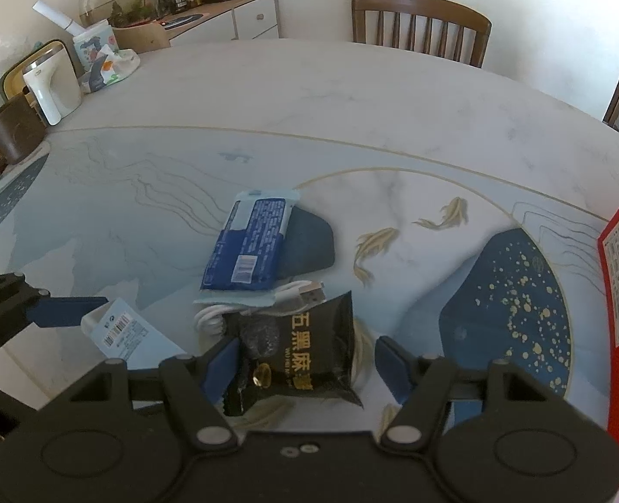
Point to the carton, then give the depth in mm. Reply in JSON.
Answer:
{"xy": [123, 335], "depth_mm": 147}

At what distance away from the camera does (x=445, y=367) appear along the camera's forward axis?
8.4cm

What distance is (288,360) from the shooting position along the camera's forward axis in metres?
0.12

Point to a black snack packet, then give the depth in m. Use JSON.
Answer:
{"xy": [300, 353], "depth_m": 0.123}

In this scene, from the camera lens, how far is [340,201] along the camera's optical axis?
0.24 meters

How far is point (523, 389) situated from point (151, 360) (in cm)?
15.5

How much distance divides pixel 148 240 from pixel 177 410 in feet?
0.64

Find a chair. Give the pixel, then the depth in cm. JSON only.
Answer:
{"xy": [425, 4], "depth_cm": 74.1}

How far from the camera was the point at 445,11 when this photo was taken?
0.73 m

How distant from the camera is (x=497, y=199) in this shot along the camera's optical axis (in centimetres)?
23.2

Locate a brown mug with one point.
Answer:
(10,132)

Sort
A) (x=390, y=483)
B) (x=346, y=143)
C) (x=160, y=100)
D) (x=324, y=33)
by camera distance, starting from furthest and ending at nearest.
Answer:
(x=324, y=33)
(x=160, y=100)
(x=346, y=143)
(x=390, y=483)

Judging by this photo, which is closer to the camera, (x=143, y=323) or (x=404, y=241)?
(x=143, y=323)

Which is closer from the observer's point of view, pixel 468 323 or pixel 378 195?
pixel 468 323

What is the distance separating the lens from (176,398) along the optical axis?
6.7cm

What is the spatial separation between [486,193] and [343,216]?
12.5 cm

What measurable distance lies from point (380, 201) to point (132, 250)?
0.19m

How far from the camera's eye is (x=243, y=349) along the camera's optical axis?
0.425ft

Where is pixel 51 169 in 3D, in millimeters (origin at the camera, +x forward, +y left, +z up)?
(315, 340, 113)

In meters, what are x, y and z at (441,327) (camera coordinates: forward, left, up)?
(0.173, -0.077, -0.044)

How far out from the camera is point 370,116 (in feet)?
1.00
